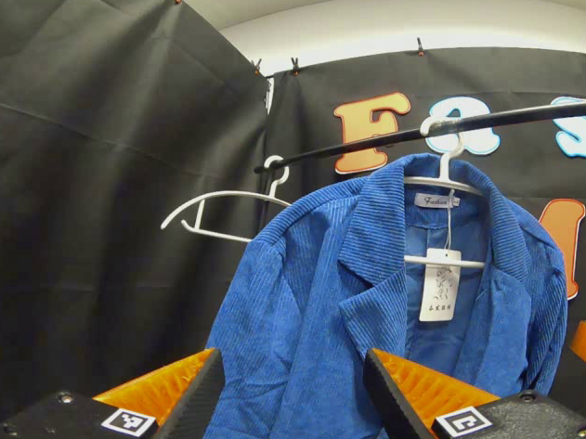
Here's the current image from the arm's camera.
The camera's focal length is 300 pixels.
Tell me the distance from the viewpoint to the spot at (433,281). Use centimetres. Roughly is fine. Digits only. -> 28
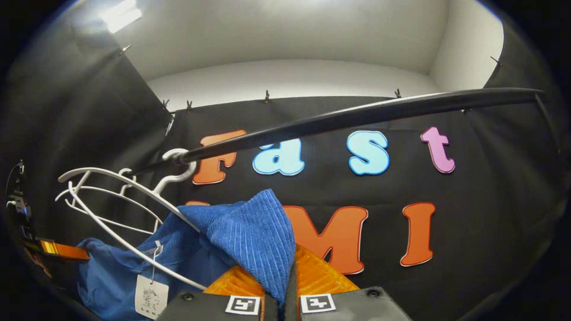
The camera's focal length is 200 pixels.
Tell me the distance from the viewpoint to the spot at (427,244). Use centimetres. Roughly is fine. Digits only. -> 49
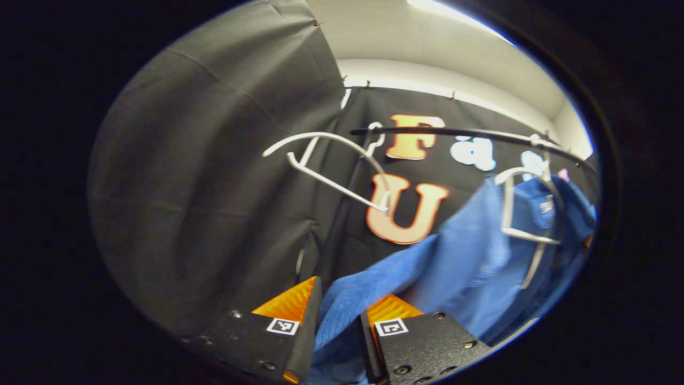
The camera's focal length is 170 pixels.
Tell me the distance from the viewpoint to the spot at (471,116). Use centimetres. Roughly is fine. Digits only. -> 64
